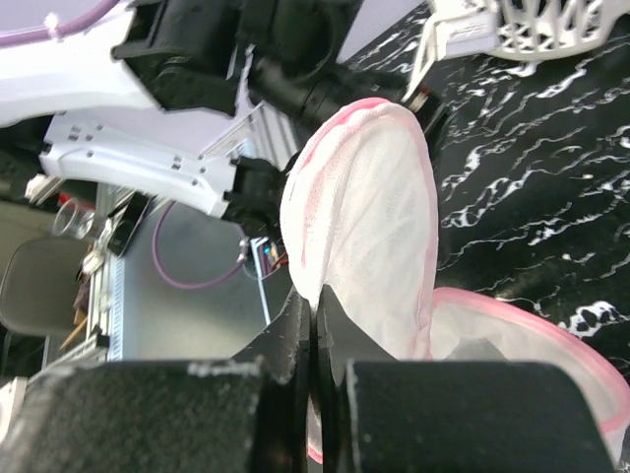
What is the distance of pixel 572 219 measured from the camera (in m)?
0.390

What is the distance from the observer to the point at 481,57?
52.2 cm

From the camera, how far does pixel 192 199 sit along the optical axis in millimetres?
457

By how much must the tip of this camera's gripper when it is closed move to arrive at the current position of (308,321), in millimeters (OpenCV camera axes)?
(-1, 3, -42)

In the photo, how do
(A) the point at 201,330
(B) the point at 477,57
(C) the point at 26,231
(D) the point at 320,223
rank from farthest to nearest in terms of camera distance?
1. (C) the point at 26,231
2. (A) the point at 201,330
3. (B) the point at 477,57
4. (D) the point at 320,223

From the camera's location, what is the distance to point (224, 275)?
2.089 ft

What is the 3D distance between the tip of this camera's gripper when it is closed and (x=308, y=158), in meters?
0.050

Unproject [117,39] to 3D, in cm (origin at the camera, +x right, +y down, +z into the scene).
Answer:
(-14.4, -14.4, 27.3)

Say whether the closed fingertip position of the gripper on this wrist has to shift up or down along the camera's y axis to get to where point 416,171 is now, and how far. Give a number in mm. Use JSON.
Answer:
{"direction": "up", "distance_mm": 50}

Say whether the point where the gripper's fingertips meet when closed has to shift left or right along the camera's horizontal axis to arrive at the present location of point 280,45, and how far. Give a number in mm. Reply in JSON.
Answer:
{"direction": "left", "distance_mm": 23}

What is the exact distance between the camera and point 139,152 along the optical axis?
42.5 centimetres

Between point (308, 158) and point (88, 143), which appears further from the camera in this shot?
point (88, 143)

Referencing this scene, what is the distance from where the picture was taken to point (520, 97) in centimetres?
47.0

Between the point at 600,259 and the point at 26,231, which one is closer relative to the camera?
the point at 600,259

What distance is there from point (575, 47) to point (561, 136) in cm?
10.2

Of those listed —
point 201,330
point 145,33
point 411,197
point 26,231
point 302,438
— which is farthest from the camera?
point 26,231

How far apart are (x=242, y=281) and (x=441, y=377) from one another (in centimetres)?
59.5

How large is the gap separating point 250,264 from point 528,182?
405mm

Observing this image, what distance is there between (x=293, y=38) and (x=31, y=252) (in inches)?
55.36

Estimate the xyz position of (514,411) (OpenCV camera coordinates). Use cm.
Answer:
(1.6, 1.4, 3.1)

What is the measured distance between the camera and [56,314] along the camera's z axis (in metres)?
1.242

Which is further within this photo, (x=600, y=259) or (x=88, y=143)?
(x=88, y=143)

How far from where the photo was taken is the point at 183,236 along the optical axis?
0.743 meters

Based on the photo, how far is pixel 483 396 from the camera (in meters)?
0.032

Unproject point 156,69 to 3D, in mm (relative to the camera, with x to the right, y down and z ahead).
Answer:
(-114, -120, 268)

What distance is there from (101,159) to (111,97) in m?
0.134

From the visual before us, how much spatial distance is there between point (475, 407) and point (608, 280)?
0.415 meters
